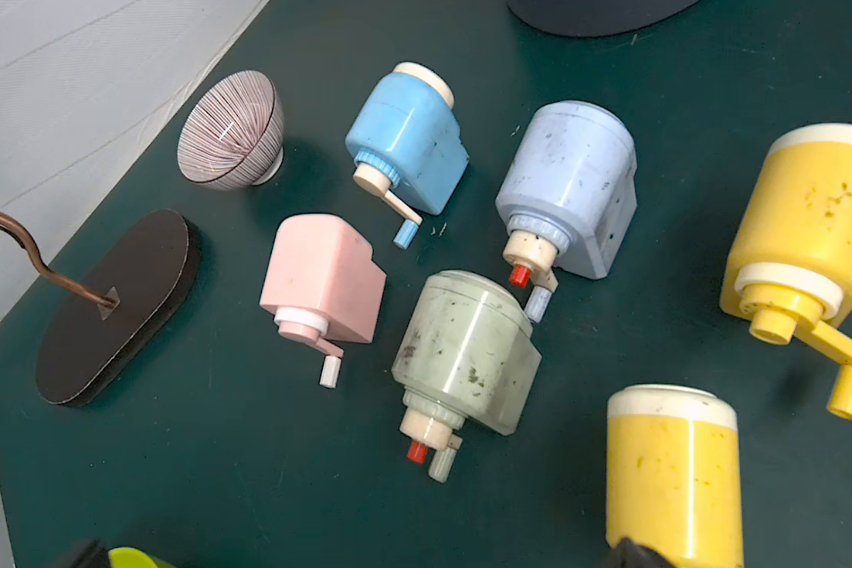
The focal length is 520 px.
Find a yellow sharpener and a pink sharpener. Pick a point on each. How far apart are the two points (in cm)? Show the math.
Yellow sharpener: at (829, 184), depth ≈ 20.3 cm
Pink sharpener: at (325, 280), depth ≈ 32.1 cm
Gap in the image plane ≈ 20.9 cm
Depth gap = 32.1 − 20.3 = 11.8 cm
Distance = √(gap in the image plane² + depth gap²) = √(20.9² + 11.8²) = 24.0 cm
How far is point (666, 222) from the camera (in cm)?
30.9
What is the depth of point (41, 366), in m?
0.532
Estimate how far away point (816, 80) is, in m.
0.298
